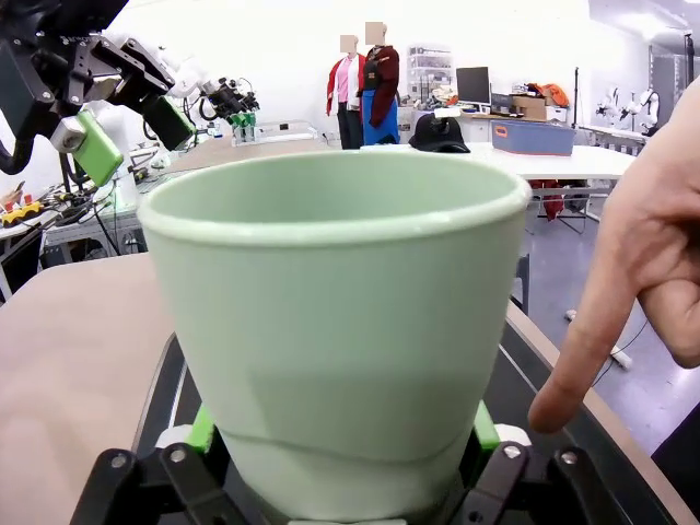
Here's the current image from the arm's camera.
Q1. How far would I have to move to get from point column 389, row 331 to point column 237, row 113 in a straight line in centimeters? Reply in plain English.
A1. It comes to 160.6cm.

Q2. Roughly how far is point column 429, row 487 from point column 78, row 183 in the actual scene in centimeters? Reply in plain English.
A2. About 216.1cm, straight-line.

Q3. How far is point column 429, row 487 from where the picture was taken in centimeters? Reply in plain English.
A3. That's 8.9cm.

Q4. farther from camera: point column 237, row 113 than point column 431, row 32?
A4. No

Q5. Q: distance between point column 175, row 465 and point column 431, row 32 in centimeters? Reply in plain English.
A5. Looks like 449.6cm.

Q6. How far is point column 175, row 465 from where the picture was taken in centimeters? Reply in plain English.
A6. Maybe 8.4cm.

